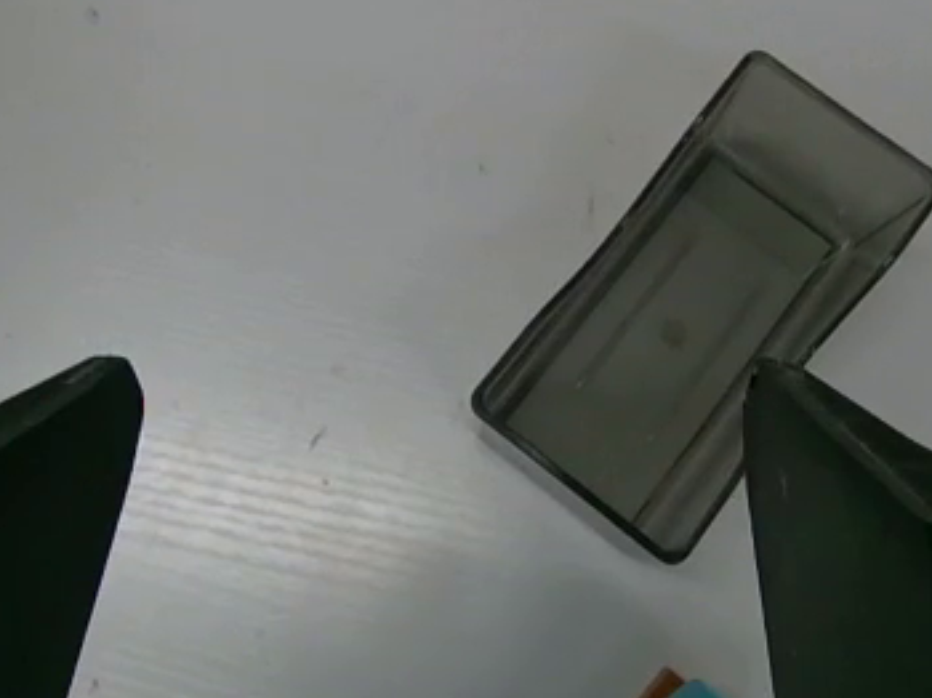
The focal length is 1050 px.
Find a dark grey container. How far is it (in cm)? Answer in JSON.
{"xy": [784, 206], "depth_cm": 40.8}
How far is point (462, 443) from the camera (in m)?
0.378
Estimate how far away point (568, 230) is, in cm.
40.3
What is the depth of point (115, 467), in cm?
13.9
